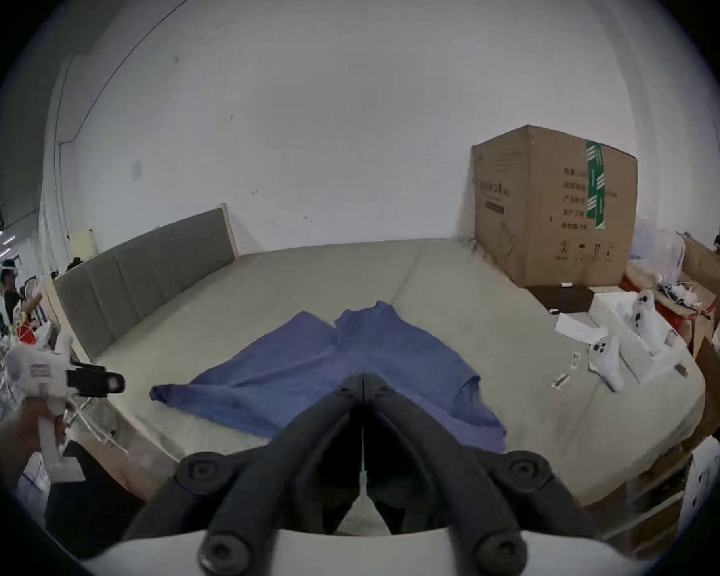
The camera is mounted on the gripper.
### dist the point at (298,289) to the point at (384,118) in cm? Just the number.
94.7

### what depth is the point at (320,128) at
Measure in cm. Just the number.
102.4

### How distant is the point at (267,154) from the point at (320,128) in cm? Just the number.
35.5

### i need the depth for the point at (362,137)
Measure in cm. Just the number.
102.2

